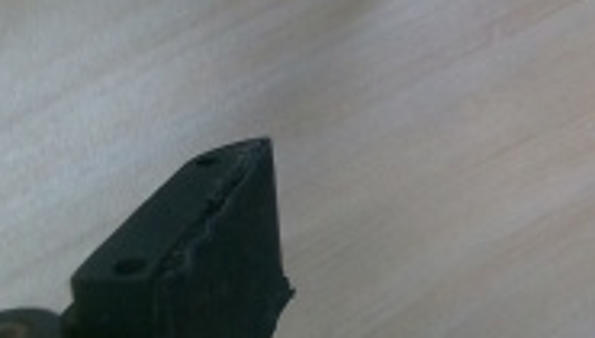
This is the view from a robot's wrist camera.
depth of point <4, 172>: 0.148 metres
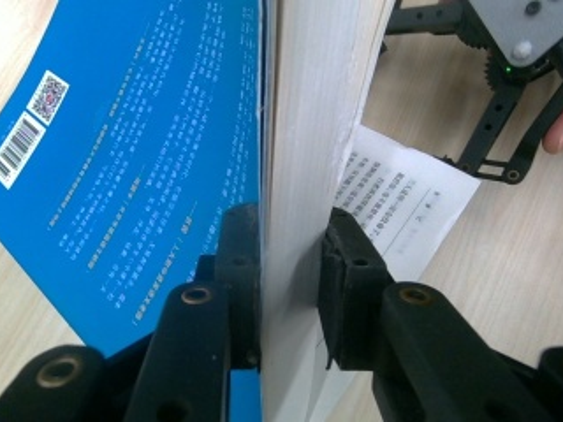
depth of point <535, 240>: 0.261 metres
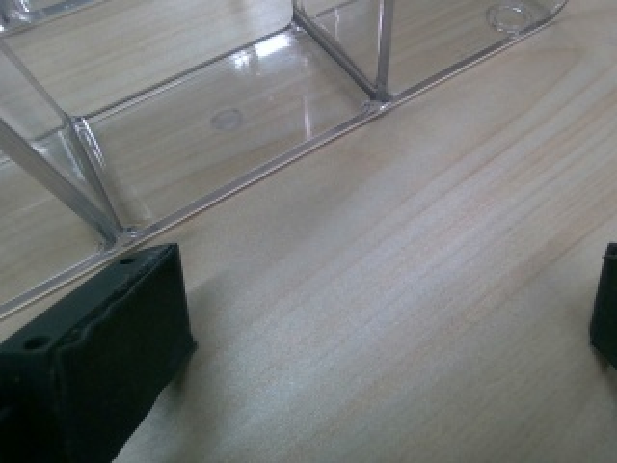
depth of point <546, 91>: 0.123 metres
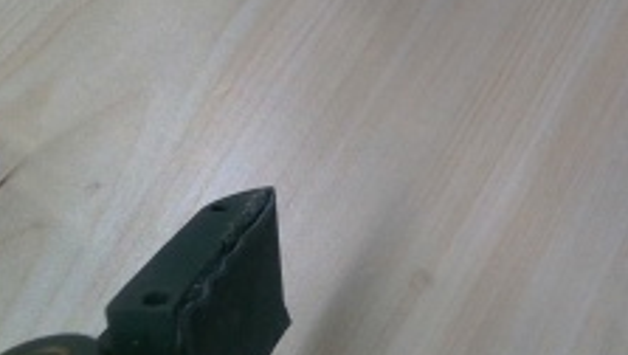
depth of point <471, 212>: 0.159 metres
